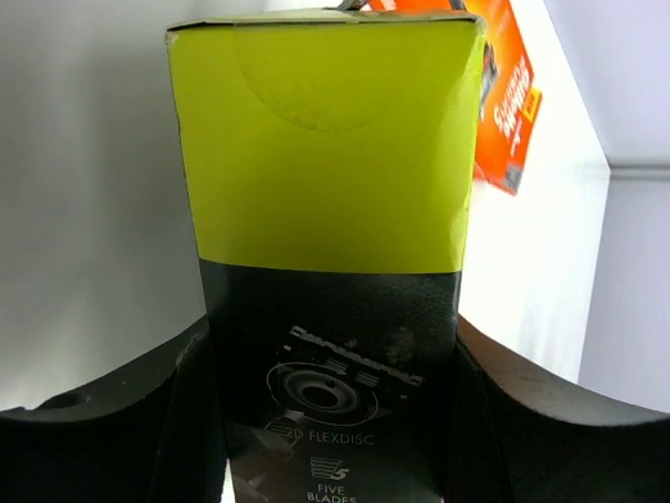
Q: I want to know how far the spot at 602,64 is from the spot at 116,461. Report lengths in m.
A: Roughly 0.670m.
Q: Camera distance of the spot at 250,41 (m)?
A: It's roughly 0.078m from the lens.
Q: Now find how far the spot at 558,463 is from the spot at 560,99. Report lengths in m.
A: Best guess: 0.551m.
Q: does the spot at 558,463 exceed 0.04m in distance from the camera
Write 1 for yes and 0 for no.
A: 1
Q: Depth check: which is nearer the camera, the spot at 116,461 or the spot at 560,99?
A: The spot at 116,461 sits closer.
